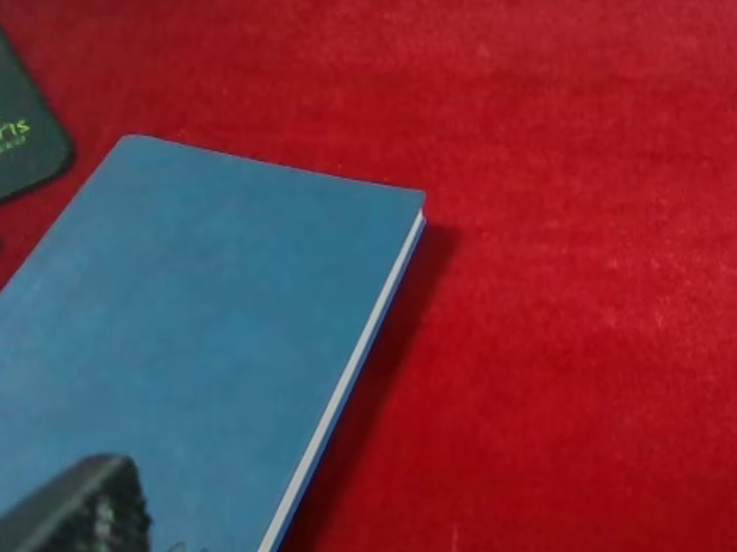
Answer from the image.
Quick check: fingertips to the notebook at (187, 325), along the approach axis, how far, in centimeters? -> 28.4 cm
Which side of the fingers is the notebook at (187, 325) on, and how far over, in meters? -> left 0.125 m
